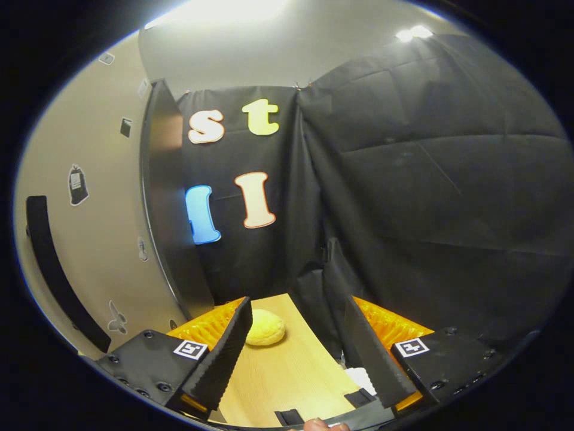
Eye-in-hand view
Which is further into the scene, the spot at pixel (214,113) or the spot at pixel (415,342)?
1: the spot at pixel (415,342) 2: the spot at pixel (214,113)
2
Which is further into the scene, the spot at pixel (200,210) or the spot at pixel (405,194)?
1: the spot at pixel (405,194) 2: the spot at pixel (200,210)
2
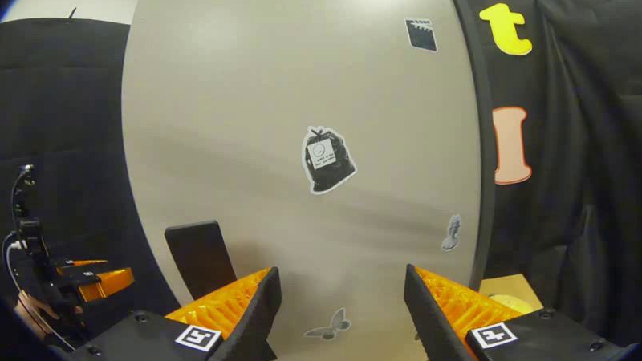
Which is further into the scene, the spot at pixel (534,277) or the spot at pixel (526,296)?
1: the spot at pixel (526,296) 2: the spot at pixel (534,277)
2
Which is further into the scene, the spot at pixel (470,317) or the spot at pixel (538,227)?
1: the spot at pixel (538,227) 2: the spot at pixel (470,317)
1
